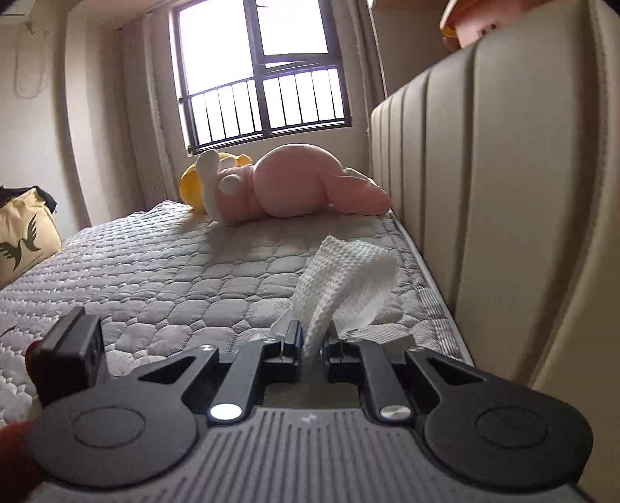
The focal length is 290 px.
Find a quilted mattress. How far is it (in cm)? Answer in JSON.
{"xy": [171, 281], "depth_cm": 54.1}
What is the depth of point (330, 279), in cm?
14.9
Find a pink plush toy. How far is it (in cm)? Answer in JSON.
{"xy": [295, 180], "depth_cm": 70.6}
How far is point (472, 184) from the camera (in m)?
0.269
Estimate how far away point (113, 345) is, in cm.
35.8
